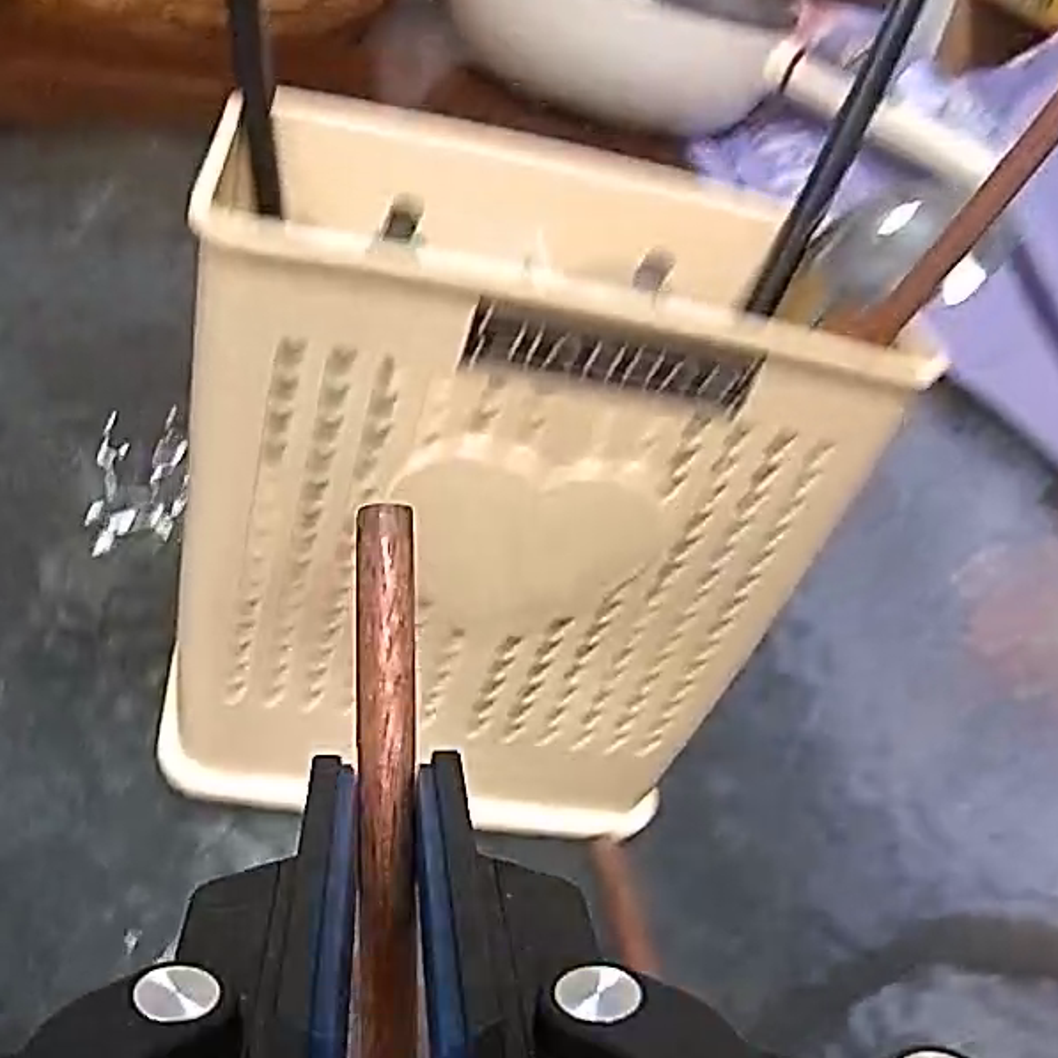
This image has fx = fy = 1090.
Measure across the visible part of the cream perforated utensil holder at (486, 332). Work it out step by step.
True size ≈ 13.0 cm
Edges: (189, 439), (845, 506)
Apparent size = √((845 − 189)² + (506 − 439)²) = 659 px
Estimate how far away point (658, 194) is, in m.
0.237
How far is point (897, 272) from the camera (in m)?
0.206
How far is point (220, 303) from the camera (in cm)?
17.8
